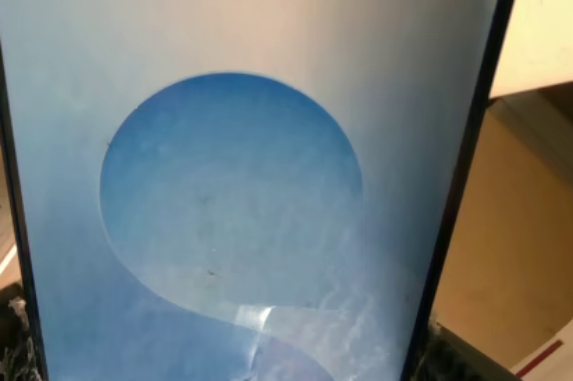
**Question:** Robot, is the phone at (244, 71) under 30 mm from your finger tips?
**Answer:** No

